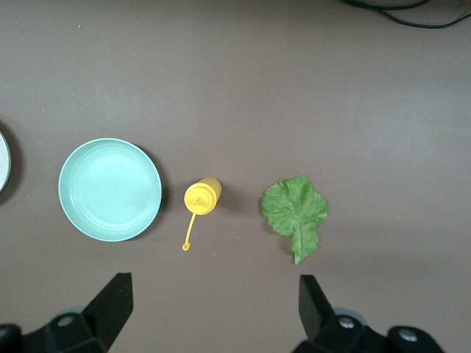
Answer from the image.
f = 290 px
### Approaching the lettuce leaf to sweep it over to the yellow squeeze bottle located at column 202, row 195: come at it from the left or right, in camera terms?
right

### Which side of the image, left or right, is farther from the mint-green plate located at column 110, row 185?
right

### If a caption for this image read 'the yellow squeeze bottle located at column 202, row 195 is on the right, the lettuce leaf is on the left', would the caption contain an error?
yes

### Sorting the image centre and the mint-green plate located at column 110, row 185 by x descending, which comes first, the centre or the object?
the centre

